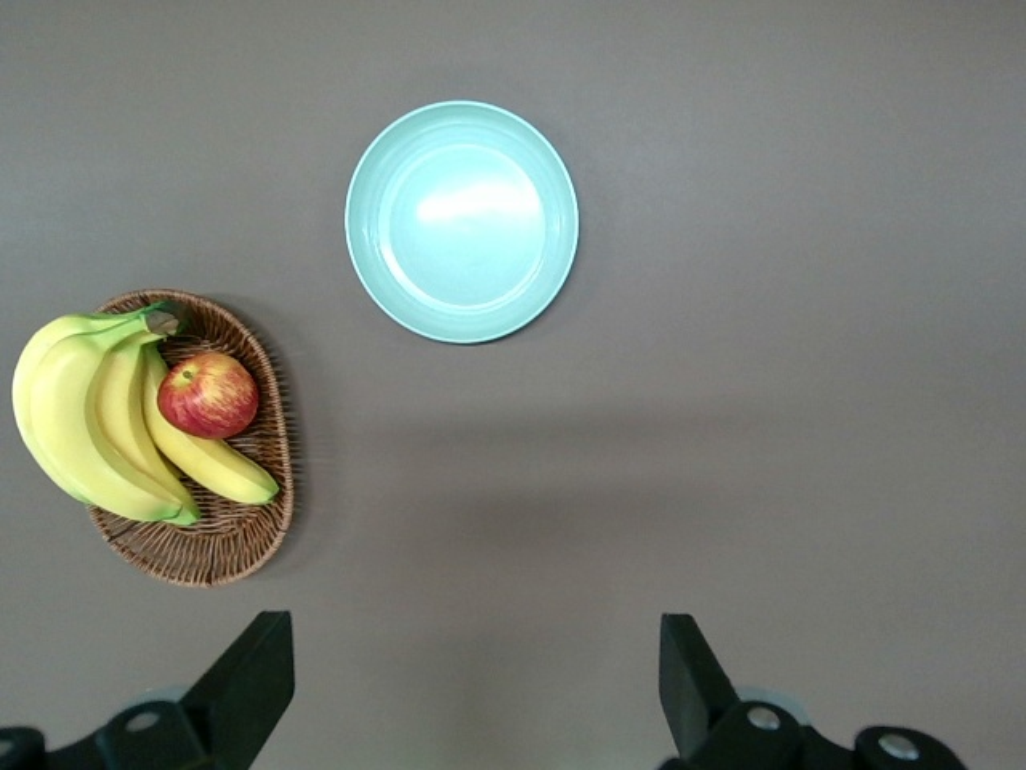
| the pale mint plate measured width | 19.8 cm |
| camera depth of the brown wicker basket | 60.2 cm |
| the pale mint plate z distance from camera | 54.0 cm |
